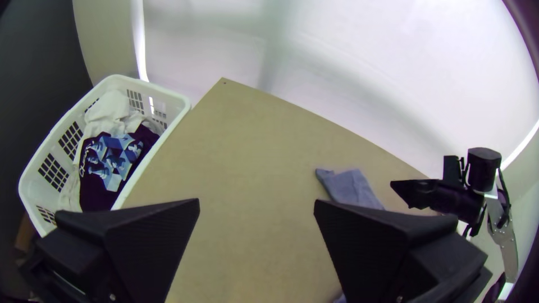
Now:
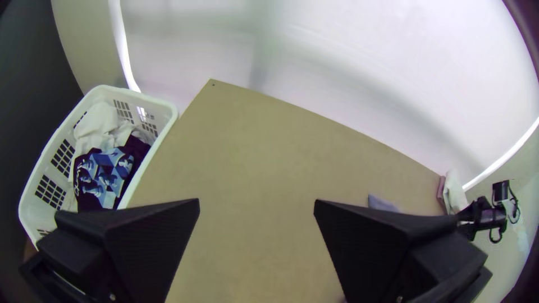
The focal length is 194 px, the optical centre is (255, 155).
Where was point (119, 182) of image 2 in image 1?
[126, 165]
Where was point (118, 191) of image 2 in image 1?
[125, 174]
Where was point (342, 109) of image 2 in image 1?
[344, 113]
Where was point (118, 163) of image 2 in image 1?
[127, 147]
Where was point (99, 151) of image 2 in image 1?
[109, 135]
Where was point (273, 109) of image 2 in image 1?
[279, 108]
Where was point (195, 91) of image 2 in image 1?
[205, 89]
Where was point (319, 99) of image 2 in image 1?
[322, 103]
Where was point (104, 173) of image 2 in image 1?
[112, 156]
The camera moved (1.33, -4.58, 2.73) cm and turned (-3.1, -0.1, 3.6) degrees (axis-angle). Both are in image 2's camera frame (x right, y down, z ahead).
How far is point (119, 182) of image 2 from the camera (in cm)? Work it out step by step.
Same point in image 1: (126, 165)
Lens distortion: too large to triangulate
Estimated depth ≈ 40.8 cm
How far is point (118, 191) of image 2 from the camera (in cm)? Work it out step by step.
Same point in image 1: (125, 174)
Lens distortion: too large to triangulate
Estimated depth ≈ 40.7 cm
